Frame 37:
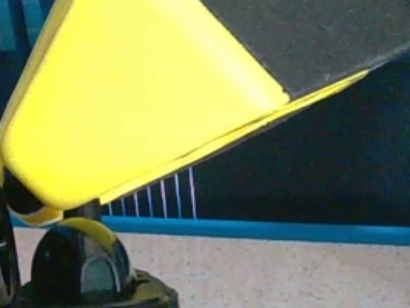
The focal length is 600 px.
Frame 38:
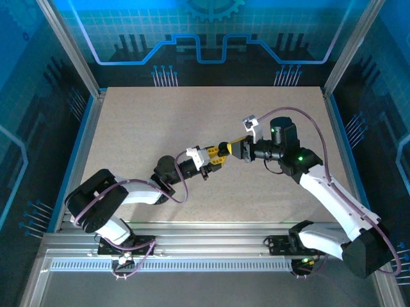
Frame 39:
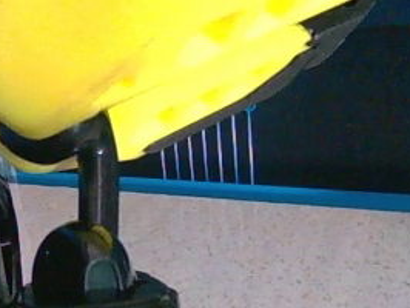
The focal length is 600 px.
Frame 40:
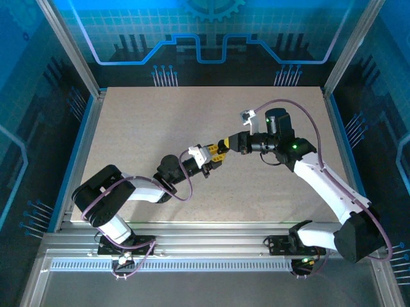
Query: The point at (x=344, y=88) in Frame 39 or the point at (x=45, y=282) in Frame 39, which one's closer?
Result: the point at (x=45, y=282) in Frame 39
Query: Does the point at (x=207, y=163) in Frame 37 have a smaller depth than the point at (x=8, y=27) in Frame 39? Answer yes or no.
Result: no
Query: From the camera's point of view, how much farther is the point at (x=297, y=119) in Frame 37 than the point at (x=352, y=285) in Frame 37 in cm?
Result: around 11.2 cm
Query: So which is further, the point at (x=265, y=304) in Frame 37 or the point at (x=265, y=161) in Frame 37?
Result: the point at (x=265, y=161) in Frame 37
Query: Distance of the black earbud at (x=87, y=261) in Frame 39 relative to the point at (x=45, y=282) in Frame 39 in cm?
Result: around 0.7 cm
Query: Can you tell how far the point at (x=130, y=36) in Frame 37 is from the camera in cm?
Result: around 8.2 cm
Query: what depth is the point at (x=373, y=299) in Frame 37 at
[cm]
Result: around 52.6 cm
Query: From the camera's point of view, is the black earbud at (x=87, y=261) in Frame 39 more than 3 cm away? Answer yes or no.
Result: yes
